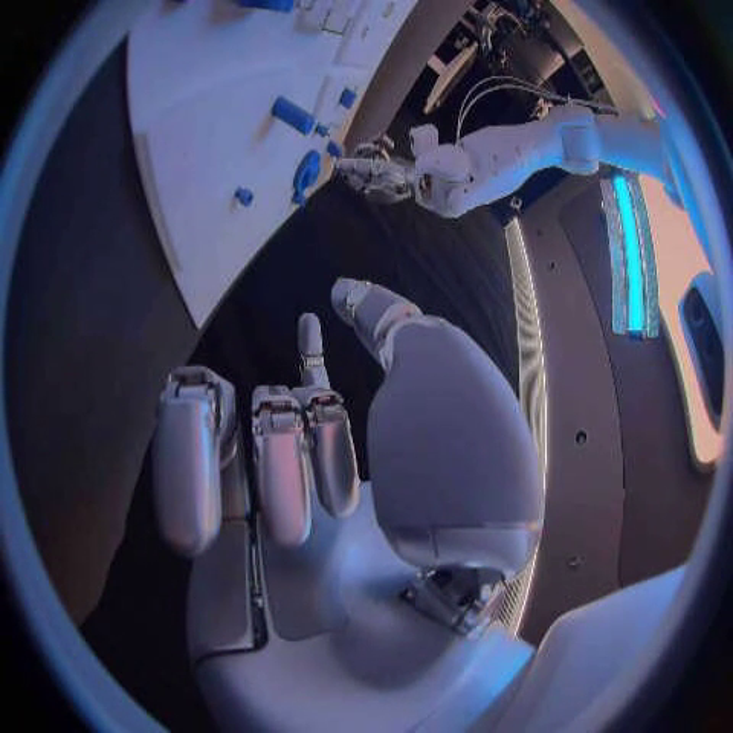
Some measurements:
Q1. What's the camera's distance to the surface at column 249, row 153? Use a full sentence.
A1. Relative to the camera, the surface at column 249, row 153 sits at a depth of 13.5 cm.

